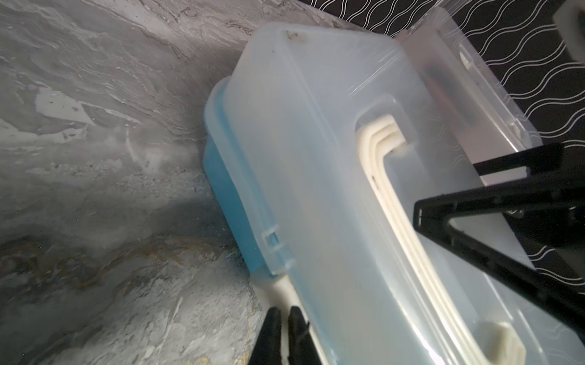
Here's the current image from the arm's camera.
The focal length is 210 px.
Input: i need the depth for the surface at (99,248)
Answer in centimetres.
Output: around 13.4 centimetres
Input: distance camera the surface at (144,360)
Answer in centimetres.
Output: around 13.1 centimetres
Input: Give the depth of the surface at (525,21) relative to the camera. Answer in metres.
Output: around 0.465 metres
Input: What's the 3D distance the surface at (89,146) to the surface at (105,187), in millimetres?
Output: around 30 millimetres
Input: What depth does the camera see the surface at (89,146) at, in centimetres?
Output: around 14.5 centimetres
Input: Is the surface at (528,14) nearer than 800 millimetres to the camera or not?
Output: yes
